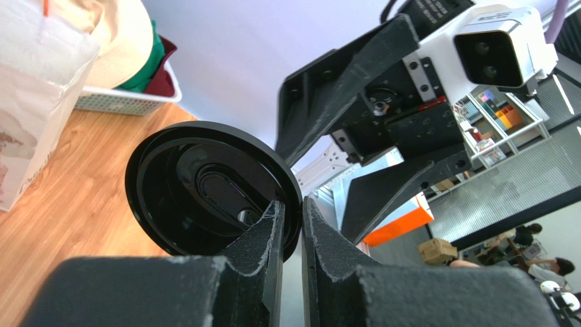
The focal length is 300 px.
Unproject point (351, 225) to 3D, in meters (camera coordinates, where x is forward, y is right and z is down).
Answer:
(0.232, 0.044, 0.046)

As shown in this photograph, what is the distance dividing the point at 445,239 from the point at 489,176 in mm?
1217

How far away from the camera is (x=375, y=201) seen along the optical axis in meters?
0.236

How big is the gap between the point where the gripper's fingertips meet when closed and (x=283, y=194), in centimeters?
1.0

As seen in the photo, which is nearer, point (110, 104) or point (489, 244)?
point (110, 104)

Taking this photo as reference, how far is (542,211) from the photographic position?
4.130m

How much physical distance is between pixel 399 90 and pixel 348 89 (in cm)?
6.5

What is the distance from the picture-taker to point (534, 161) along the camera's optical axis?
4328mm

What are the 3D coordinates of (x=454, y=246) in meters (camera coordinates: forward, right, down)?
(4.754, 2.591, 1.299)

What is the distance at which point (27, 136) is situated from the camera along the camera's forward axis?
350 millimetres

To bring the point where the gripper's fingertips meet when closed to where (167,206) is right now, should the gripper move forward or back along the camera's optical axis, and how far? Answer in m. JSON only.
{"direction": "forward", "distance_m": 0.022}

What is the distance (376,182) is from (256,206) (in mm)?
128

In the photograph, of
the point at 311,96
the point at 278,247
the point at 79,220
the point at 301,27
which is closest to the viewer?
the point at 278,247

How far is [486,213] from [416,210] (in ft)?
14.235

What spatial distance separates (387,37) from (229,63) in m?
0.721

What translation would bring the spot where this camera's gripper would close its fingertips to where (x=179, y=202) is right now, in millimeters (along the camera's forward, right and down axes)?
(25, -68, 2)

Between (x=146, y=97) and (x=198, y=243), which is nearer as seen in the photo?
(x=198, y=243)

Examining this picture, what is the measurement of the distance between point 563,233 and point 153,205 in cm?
548.0

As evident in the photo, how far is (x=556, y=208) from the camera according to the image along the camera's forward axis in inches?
158.94

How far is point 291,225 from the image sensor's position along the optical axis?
3.93 inches

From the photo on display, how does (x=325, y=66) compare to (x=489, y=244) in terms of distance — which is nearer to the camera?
(x=325, y=66)

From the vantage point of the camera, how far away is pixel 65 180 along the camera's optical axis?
0.521 m

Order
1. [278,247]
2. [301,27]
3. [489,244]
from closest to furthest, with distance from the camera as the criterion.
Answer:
[278,247], [301,27], [489,244]

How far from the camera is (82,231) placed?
49.5 centimetres

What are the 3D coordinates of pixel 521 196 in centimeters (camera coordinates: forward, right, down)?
(430.6, 334.7, 45.0)

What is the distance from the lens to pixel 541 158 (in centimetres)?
427.7

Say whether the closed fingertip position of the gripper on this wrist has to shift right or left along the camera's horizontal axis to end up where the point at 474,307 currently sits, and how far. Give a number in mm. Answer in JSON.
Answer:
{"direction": "right", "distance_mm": 19}
